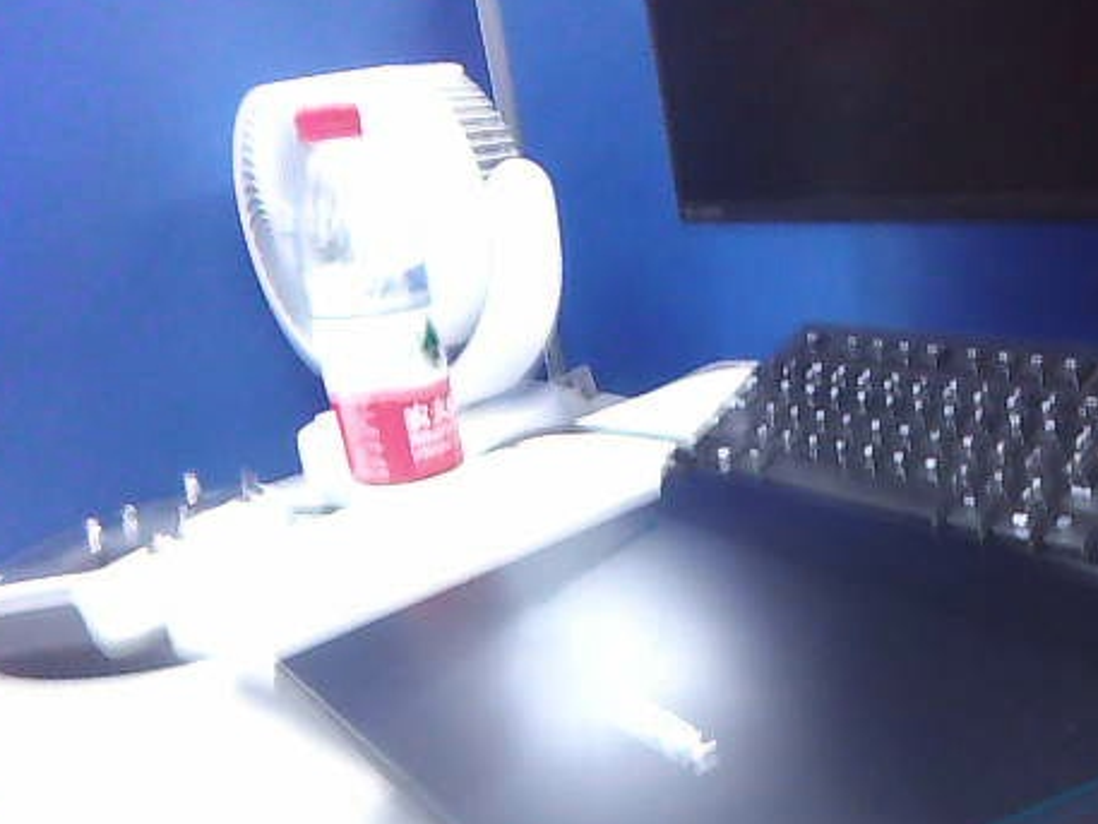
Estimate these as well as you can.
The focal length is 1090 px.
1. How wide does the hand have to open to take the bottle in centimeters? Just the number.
6.2
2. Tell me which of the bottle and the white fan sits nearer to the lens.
bottle
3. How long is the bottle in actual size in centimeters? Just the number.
18.6
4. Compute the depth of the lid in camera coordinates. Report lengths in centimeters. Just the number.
53.5
